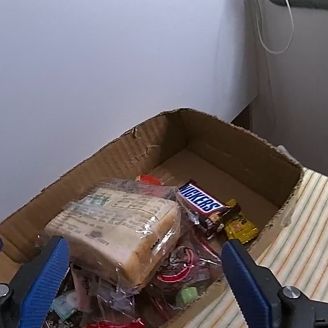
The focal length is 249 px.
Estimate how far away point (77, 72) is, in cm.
26.2
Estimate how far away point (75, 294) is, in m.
0.190
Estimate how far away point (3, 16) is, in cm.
17.8
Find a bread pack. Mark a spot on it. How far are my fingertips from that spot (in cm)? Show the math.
Where the fingertips would meet: at (144, 244), depth ≈ 12.9 cm
Bread pack: at (117, 228), depth ≈ 17.5 cm
Forward = object depth - fingertip depth = 17.5 - 12.9 = 4.6 cm
Right of the fingertips ≈ -1.9 cm
Down from the fingertips ≈ 0.0 cm
Total distance = sqrt(forward^2 + right^2 + down^2) = sqrt(4.6^2 + (-1.9)^2 + 0.0^2) = 5.0 cm
